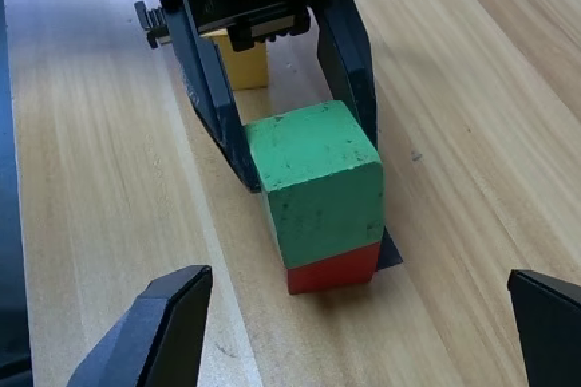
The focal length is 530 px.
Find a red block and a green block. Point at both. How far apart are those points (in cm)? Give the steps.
Red block: pixel (335, 269), depth: about 23.1 cm
Green block: pixel (323, 180), depth: about 17.1 cm
Difference in the image plane: about 3.1 cm
Depth difference = 23.1 - 17.1 = 6.0 cm
Straight-line distance = sqrt(difference in the image plane^2 + depth difference^2) = sqrt(3.1^2 + 6.0^2) = 6.8 cm
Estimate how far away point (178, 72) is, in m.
0.321
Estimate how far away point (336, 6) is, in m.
0.193
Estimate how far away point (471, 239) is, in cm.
26.1
